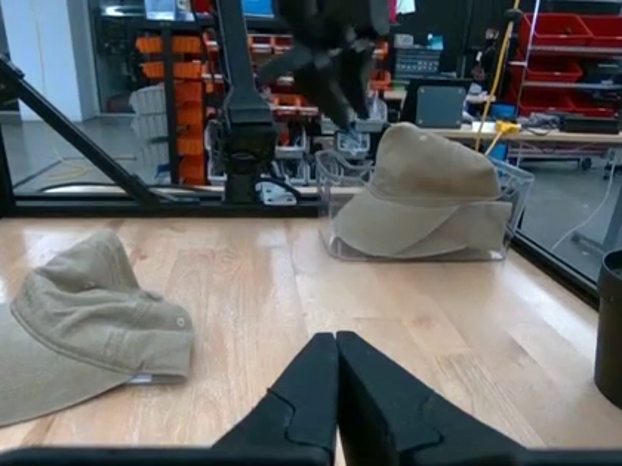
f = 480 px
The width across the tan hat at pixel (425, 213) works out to 0.18 metres.
